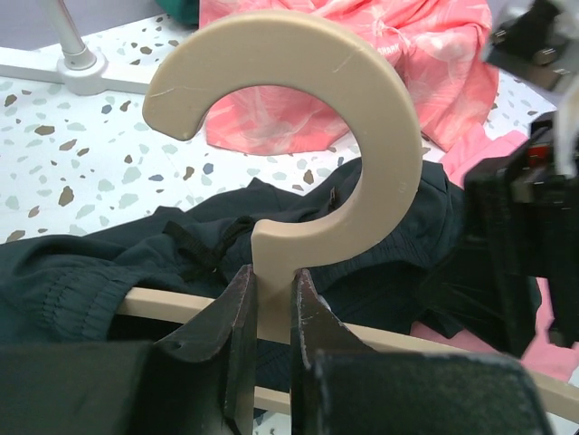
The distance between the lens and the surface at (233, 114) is 40.9 cm.
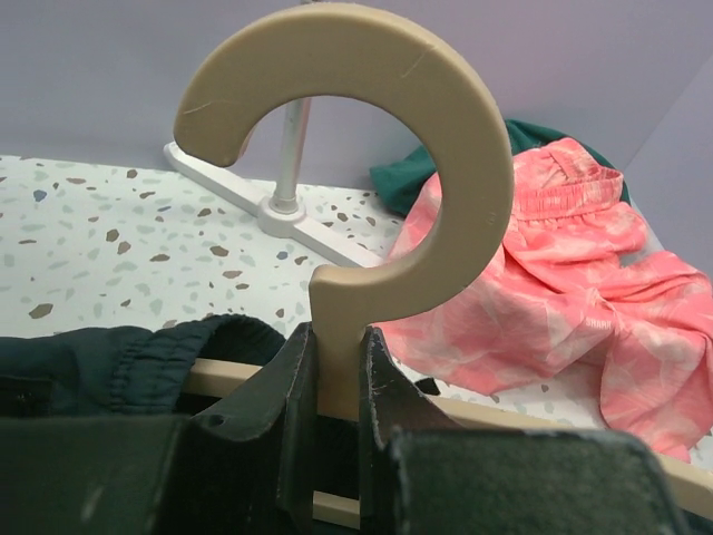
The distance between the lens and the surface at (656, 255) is 51.0 cm.
